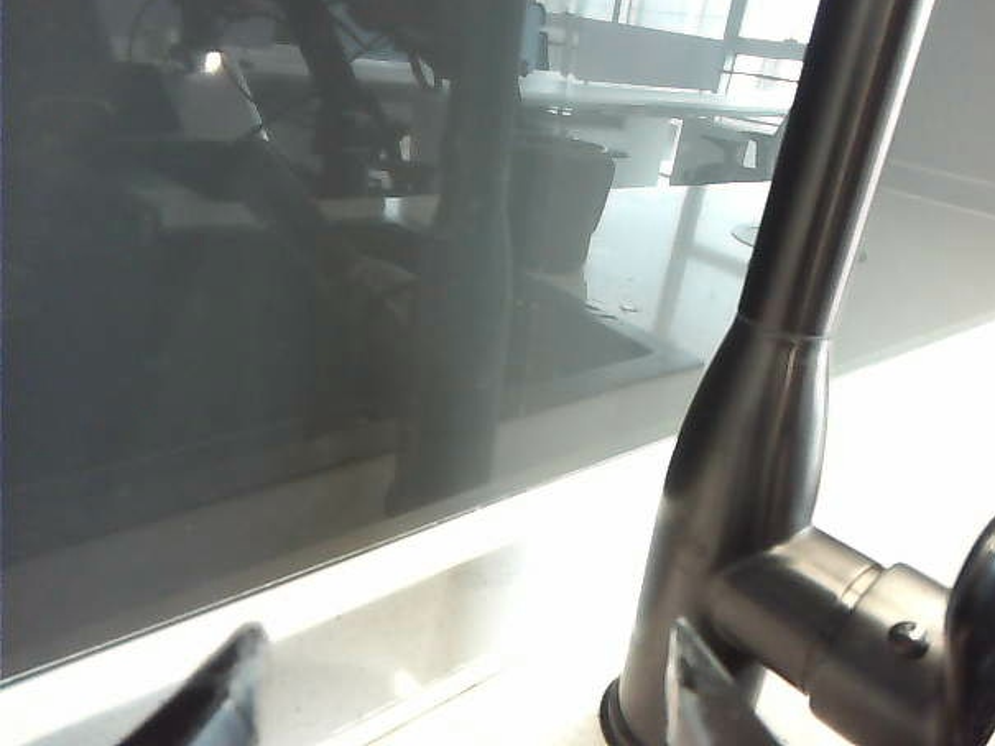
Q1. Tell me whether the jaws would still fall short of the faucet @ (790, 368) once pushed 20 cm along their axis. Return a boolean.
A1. False

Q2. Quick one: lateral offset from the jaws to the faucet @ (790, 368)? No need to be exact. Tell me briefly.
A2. Just about 7 cm right.

